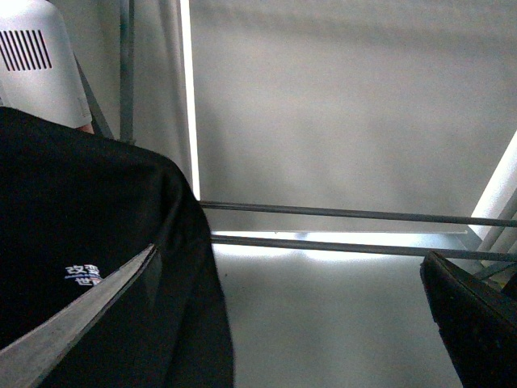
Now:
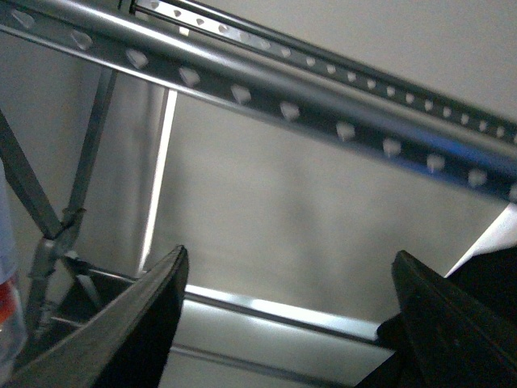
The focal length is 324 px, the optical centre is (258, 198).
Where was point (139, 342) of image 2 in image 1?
on the gripper
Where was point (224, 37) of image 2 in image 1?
out of view
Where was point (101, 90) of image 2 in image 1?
[125, 18]
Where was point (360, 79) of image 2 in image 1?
out of view
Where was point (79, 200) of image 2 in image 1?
[128, 128]
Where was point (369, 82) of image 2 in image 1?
out of view
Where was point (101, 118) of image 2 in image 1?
[131, 44]
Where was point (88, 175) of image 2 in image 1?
[131, 102]
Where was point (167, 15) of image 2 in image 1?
out of view
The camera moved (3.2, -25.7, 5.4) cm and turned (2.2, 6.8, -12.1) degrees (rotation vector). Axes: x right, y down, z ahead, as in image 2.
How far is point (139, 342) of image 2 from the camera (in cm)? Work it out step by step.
In image 1: it moves with the camera, so can't triangulate
Depth by eye ≈ 6.9 cm
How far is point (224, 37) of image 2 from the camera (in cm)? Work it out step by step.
In image 1: out of view, so can't triangulate
Depth by eye ≈ 76.6 cm
